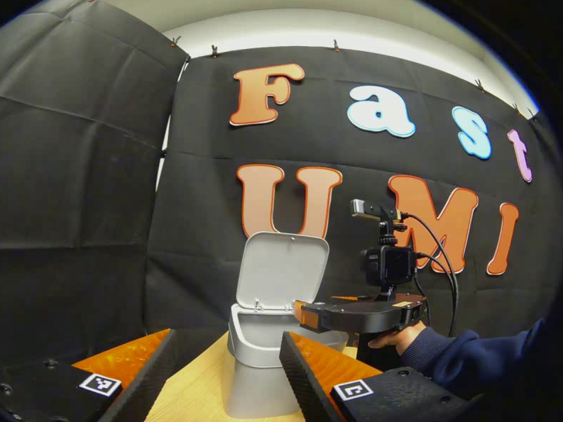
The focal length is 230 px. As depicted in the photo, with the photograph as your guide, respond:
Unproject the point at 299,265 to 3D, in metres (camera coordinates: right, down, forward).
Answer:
(0.050, 0.153, 0.553)

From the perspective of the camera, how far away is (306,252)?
55.4cm

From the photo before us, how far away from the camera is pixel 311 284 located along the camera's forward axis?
567 mm

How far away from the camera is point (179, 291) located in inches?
31.53

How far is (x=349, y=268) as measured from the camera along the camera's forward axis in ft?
2.40

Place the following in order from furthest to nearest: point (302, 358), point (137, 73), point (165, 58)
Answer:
point (165, 58), point (137, 73), point (302, 358)

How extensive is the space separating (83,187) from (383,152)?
0.99 meters

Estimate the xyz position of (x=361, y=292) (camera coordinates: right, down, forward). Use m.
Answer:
(0.297, 0.312, 0.721)

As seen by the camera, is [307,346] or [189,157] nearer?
[307,346]

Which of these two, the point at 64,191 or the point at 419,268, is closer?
the point at 64,191

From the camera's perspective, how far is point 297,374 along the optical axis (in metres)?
0.09

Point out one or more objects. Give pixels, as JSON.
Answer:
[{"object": "sleeve", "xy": [471, 354]}, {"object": "white desktop bin", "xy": [258, 371]}]

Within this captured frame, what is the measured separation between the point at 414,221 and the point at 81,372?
826mm

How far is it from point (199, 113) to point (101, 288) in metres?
0.91

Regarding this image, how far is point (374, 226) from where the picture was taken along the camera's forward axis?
70.9 cm

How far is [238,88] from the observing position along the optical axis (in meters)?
0.88

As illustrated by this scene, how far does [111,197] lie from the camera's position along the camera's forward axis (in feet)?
1.99

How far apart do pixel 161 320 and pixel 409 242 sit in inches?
40.17
